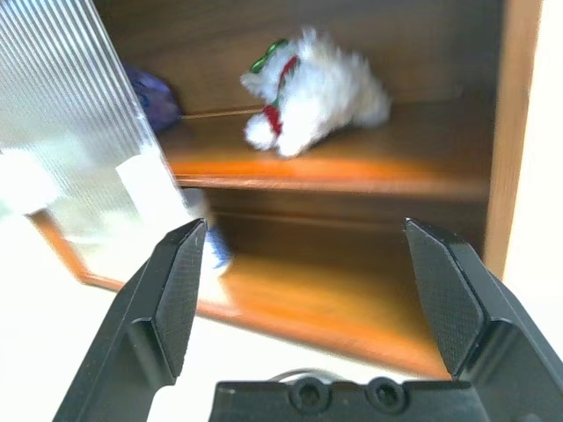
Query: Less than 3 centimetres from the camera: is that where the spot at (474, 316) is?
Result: no
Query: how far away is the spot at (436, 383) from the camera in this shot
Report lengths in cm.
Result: 6.4
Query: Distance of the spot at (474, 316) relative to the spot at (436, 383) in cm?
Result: 1.8
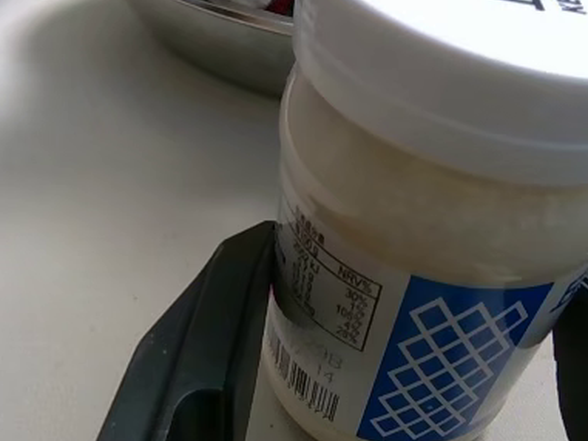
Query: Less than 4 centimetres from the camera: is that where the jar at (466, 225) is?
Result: no
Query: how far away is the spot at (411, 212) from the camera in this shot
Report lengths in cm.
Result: 7.2
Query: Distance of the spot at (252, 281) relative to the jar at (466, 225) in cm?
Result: 3.5
